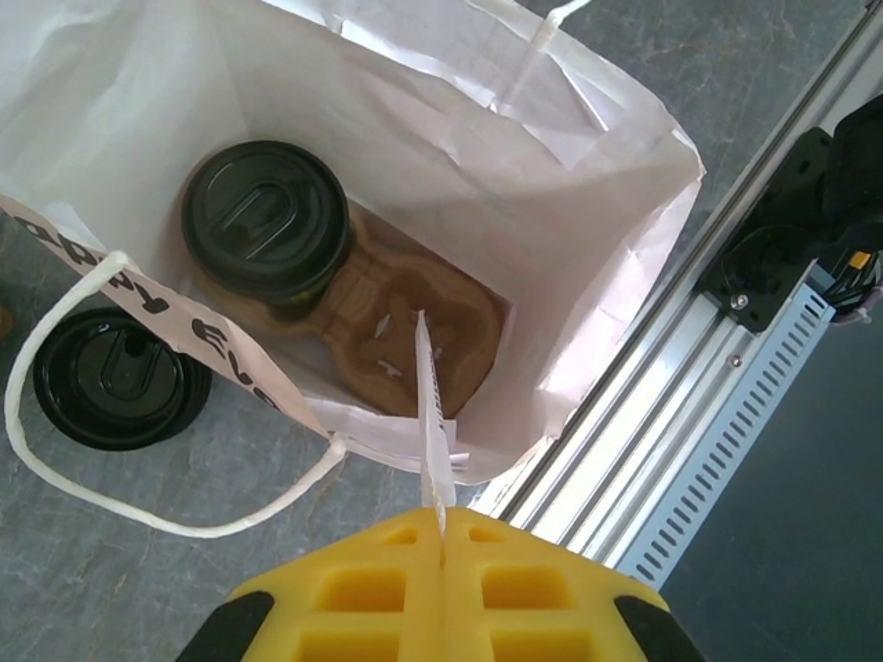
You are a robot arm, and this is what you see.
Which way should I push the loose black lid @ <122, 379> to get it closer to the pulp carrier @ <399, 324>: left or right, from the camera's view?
right
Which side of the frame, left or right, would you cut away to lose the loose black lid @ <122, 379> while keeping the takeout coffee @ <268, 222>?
left
